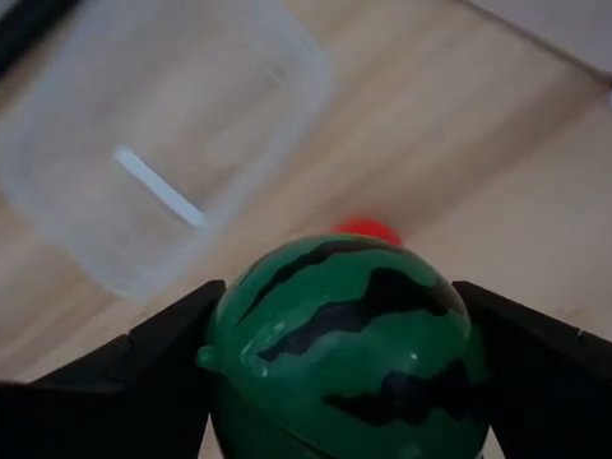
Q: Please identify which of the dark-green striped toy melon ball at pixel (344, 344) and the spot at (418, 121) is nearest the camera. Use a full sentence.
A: Looking at the dark-green striped toy melon ball at pixel (344, 344) and the spot at (418, 121), the camera sits closer to the dark-green striped toy melon ball at pixel (344, 344).
